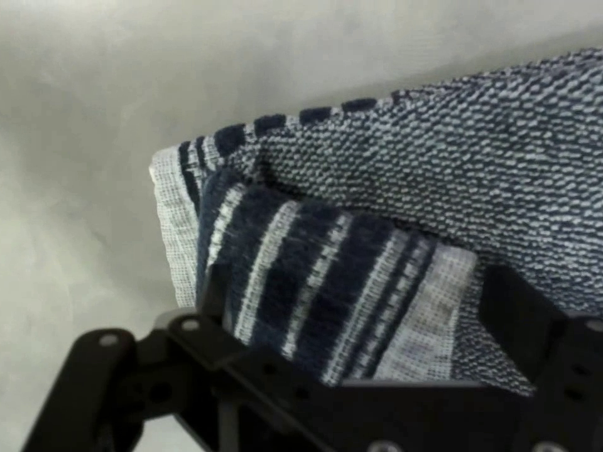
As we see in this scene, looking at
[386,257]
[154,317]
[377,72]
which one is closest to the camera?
[386,257]

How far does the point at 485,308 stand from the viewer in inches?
6.41

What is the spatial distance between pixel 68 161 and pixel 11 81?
0.050 m

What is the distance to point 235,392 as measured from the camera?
90 millimetres

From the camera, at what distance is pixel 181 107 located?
0.731 feet

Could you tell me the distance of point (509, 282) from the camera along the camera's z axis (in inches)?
5.79

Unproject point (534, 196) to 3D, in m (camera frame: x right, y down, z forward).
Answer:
(0.081, -0.010, 0.166)

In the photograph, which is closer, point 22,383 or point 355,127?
point 355,127

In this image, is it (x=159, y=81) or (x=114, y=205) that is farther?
(x=114, y=205)

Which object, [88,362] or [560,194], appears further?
[560,194]

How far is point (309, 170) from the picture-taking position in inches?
7.10

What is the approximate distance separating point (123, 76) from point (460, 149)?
0.532 feet

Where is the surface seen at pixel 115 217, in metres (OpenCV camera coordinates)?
(-0.105, -0.005, 0.254)

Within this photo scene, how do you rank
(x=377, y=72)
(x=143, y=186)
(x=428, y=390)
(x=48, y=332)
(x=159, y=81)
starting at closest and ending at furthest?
1. (x=428, y=390)
2. (x=377, y=72)
3. (x=159, y=81)
4. (x=143, y=186)
5. (x=48, y=332)

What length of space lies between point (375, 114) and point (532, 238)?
72 mm

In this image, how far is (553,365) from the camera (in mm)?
96

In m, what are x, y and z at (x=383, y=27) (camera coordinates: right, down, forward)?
(0.033, -0.082, 0.193)

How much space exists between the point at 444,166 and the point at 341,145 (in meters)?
0.038

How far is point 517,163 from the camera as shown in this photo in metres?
0.164

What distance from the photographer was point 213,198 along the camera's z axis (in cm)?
18.0

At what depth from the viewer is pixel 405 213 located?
0.179 meters

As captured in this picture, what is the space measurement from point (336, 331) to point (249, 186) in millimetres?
64

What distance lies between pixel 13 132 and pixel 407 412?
0.846 feet
